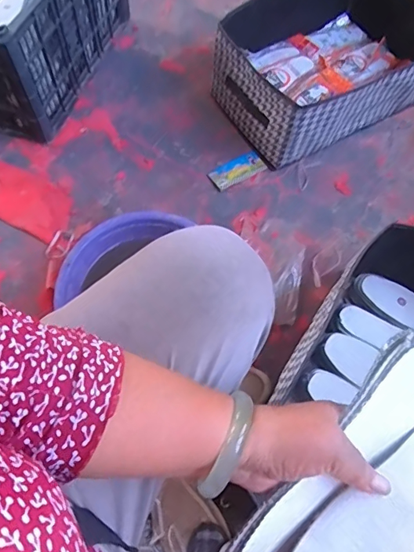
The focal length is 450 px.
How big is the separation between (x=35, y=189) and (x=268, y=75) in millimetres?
579

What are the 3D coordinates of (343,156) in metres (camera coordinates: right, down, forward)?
(0.299, -0.265, 1.003)

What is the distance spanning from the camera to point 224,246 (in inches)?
14.68

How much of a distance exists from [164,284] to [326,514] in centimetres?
20.6

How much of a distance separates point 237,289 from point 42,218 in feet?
2.26

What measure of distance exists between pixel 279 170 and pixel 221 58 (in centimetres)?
27.0

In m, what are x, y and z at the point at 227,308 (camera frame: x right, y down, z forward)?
(0.016, 0.025, 0.361)

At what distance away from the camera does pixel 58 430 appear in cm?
28.9

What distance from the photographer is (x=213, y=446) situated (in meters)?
0.32

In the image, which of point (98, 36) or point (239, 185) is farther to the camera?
point (98, 36)

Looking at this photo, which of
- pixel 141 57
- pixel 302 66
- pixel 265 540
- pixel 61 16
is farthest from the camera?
pixel 141 57

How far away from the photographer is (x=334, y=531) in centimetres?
34.3

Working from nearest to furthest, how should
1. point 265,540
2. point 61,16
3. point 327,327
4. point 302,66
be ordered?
point 265,540, point 327,327, point 61,16, point 302,66

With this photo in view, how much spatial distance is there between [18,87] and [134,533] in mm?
810

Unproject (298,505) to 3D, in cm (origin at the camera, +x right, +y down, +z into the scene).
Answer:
(6.6, 16.7, 34.8)

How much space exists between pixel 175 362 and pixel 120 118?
2.811ft

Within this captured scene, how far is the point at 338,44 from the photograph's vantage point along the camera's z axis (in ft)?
3.56

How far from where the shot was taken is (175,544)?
678mm

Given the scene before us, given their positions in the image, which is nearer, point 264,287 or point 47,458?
point 47,458

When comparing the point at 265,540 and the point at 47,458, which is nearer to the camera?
the point at 47,458

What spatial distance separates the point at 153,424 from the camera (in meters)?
0.31

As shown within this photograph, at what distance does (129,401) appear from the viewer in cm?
30.3

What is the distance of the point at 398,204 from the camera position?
965 mm
